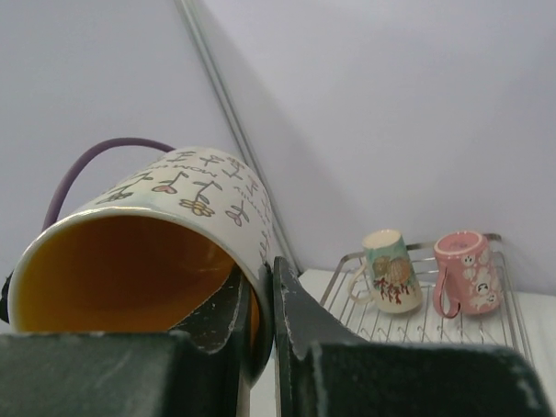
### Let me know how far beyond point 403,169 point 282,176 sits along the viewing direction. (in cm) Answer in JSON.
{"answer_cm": 25.3}

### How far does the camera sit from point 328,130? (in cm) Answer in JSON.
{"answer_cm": 79.7}

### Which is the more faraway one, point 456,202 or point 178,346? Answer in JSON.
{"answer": "point 456,202"}

